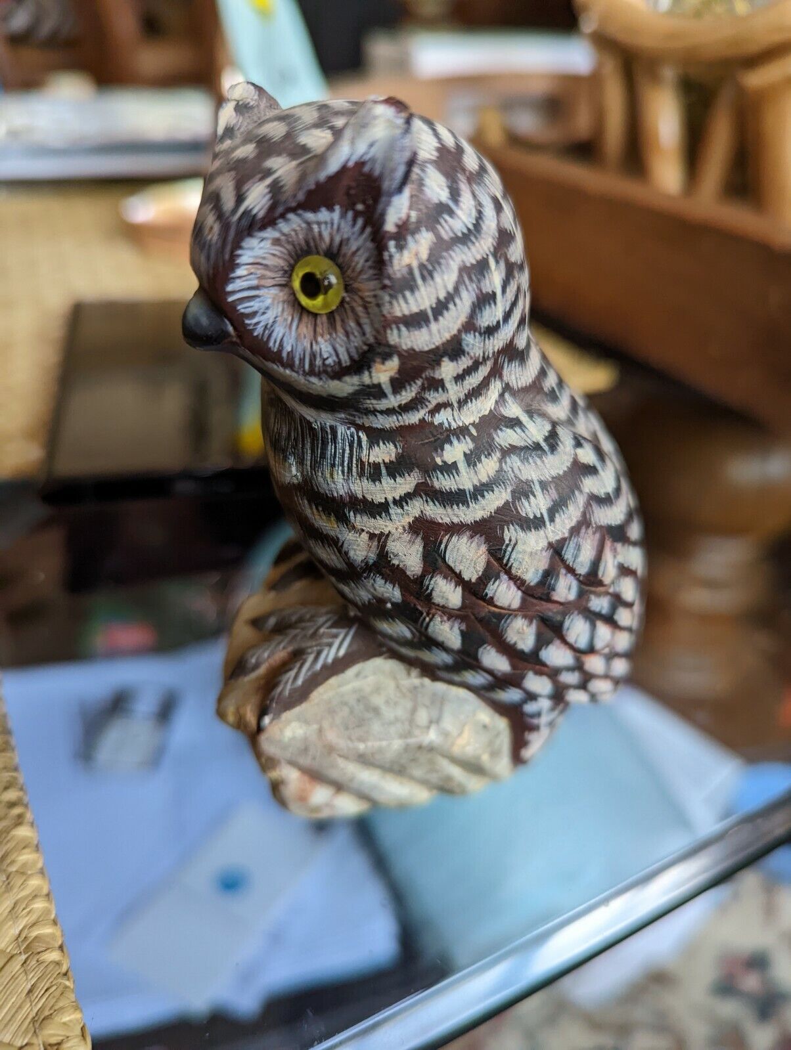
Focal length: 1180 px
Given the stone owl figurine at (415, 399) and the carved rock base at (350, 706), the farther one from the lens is the carved rock base.
